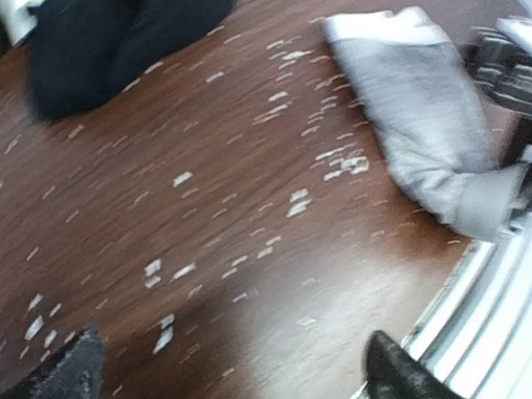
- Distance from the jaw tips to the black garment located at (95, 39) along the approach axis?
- Measured along the approach axis, the fingertips are short of the black garment located at (95, 39) by 13.7 cm.
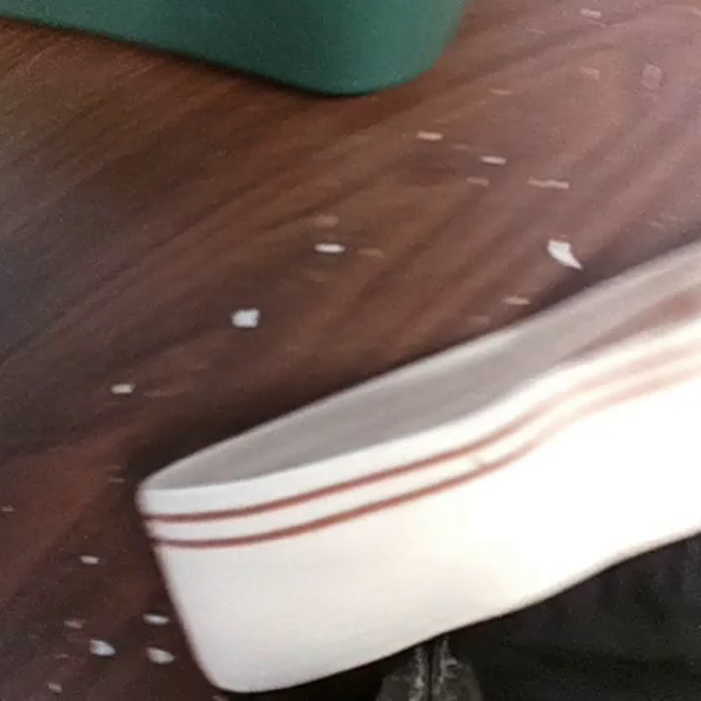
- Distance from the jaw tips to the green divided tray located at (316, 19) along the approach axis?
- Measured along the approach axis, the fingertips are short of the green divided tray by 4.1 cm.
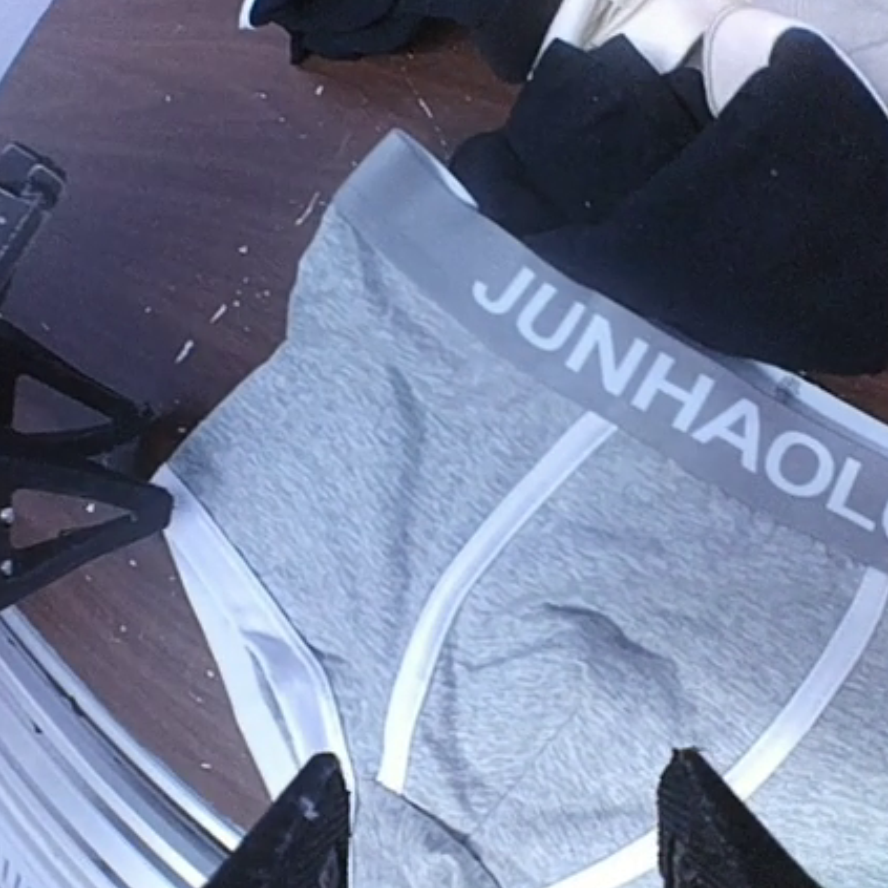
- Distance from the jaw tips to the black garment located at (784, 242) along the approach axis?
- Measured along the approach axis, the fingertips are short of the black garment located at (784, 242) by 9.8 cm.
